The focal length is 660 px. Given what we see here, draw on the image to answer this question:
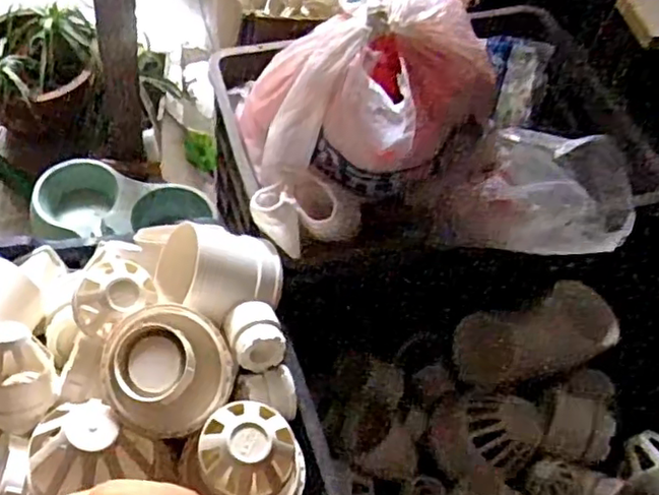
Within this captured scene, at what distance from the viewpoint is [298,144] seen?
0.729 meters

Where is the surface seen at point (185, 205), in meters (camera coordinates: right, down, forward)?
(-0.230, -0.064, 1.033)

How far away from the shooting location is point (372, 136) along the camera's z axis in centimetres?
65.3

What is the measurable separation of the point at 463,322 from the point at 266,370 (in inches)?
14.07

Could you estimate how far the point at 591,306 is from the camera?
0.890 m

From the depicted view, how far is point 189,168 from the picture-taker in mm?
1112

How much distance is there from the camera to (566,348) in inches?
34.77

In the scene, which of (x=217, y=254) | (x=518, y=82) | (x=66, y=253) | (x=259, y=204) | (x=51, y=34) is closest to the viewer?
(x=217, y=254)

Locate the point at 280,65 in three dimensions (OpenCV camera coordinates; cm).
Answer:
(-6.0, -20.1, 77.0)

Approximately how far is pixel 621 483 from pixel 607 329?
18.1 centimetres

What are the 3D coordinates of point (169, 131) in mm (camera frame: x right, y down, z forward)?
(-268, -190, 1089)

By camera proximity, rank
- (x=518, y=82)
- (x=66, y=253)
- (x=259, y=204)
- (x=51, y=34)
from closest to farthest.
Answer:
1. (x=259, y=204)
2. (x=66, y=253)
3. (x=518, y=82)
4. (x=51, y=34)

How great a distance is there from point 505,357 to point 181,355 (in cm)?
49.3

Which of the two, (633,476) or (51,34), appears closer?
(633,476)

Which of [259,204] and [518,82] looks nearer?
[259,204]

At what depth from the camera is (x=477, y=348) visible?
0.897 metres

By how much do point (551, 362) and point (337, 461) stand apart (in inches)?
11.55

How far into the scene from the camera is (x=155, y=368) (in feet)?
1.760

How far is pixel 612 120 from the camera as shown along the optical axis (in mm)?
917

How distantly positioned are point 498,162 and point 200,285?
33.0 cm

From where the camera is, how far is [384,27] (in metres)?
0.660

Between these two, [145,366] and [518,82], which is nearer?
[145,366]

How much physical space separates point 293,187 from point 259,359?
212 mm
